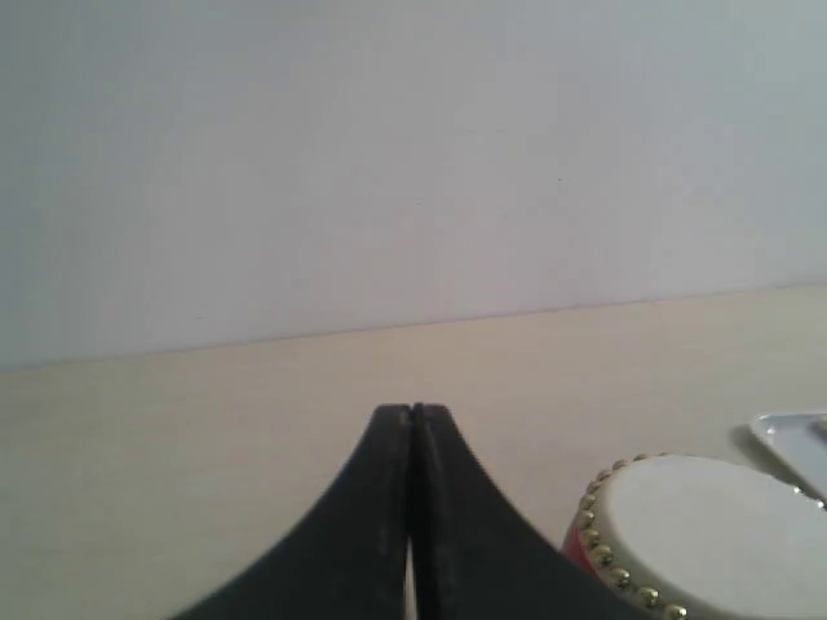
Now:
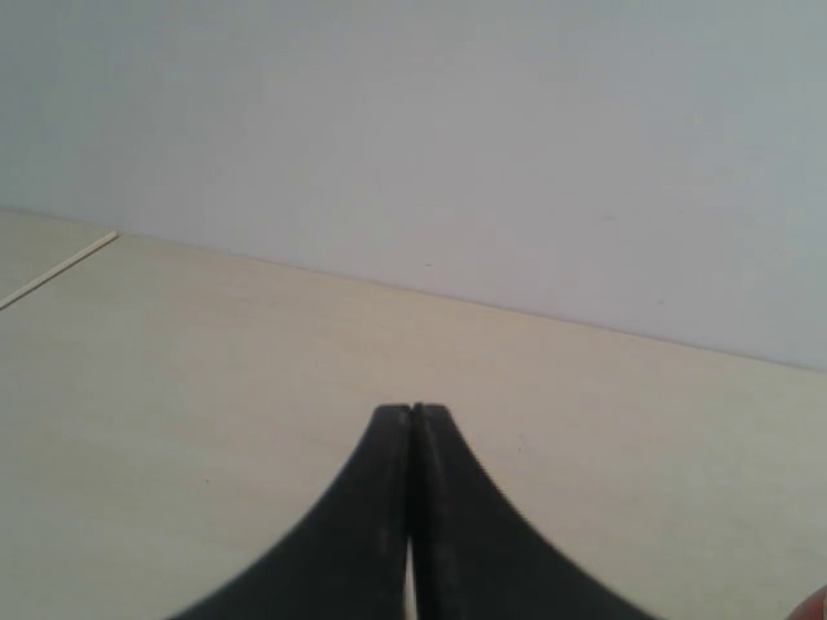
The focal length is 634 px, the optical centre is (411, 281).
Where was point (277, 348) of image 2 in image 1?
[36, 467]
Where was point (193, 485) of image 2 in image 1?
out of view
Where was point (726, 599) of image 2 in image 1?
hidden
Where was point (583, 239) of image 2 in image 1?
[342, 255]
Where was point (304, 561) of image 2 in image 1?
on the gripper
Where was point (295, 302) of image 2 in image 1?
[52, 409]
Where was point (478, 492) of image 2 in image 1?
on the gripper
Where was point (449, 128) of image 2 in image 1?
[173, 182]
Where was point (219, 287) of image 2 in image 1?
out of view
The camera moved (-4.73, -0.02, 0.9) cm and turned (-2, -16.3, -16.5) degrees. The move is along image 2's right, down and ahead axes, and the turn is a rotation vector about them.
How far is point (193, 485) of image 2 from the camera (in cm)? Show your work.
Match in image 1: out of view, so can't triangulate
Depth: about 38.8 cm
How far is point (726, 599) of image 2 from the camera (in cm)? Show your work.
Match in image 1: hidden, so can't triangulate
Depth: about 37.4 cm
